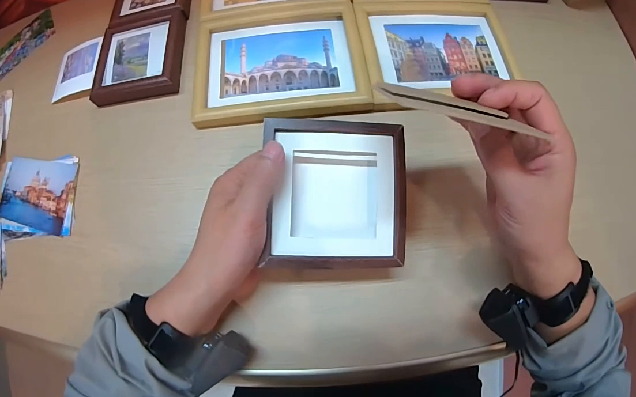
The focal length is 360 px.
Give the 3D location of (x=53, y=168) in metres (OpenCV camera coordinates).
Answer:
(-0.338, -0.032, 0.364)

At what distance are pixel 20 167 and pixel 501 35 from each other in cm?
67.4

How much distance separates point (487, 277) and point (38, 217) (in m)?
0.530

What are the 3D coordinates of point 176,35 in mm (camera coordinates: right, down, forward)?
(-177, -209, 393)

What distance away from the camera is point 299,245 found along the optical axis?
284mm

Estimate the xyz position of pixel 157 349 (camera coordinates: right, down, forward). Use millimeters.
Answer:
(-129, 129, 256)

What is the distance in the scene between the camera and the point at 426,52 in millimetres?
384

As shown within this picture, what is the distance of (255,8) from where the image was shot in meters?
0.397

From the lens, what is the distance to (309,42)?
0.393 meters

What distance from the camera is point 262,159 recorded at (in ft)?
0.872

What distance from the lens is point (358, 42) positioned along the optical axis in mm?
377

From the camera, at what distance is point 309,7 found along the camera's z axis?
39.5 centimetres

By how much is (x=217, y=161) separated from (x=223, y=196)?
4.38 inches

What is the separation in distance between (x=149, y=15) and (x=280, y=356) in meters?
0.449

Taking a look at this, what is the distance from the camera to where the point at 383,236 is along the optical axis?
291 millimetres

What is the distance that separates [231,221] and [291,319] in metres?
0.126

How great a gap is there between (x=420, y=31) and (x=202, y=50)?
10.61 inches

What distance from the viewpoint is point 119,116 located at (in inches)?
15.15
